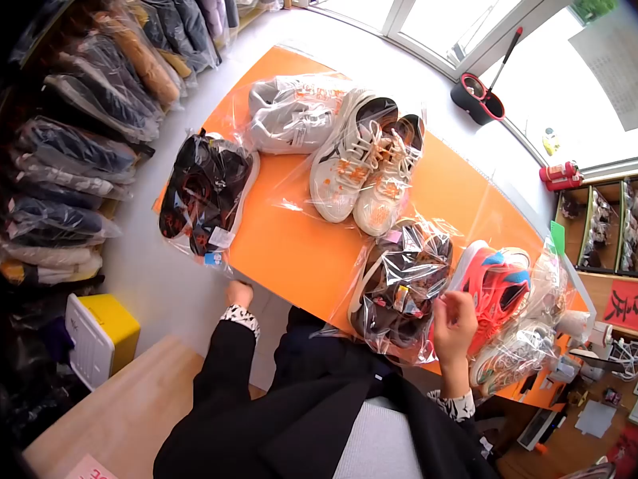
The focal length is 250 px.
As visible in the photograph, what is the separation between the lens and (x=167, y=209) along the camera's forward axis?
50.1 centimetres

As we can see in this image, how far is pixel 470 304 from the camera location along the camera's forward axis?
1.010ft

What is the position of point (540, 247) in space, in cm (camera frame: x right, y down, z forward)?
(80.5, 2.5, 61.7)

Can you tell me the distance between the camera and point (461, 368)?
30.8cm

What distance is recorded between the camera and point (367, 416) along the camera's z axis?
237mm

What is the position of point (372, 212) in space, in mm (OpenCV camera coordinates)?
(112, -57, 500)

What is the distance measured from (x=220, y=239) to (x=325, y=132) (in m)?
0.33

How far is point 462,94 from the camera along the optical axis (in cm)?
134.4

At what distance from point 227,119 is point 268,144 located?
0.15m

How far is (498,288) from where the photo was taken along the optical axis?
441 millimetres

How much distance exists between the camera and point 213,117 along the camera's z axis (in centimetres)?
56.5

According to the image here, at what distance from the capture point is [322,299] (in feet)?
2.30

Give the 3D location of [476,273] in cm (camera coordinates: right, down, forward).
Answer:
(34.9, 7.4, 45.6)

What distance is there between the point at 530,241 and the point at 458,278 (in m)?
0.45

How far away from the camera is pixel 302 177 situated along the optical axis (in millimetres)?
532
